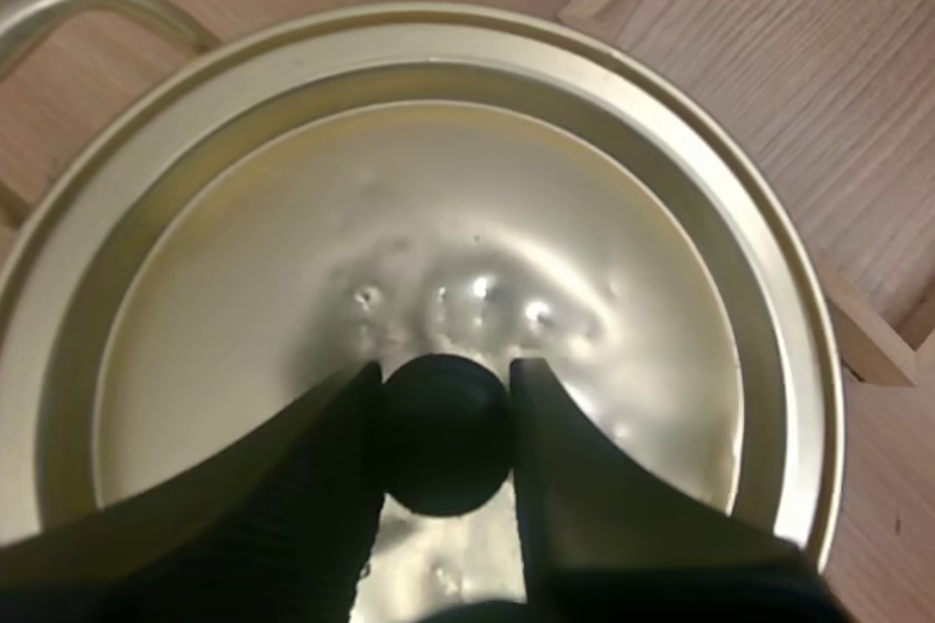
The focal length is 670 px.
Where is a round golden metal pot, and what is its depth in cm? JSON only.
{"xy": [579, 178], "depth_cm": 14.7}
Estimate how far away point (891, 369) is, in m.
0.207
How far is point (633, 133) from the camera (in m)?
0.145
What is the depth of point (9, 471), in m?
0.114
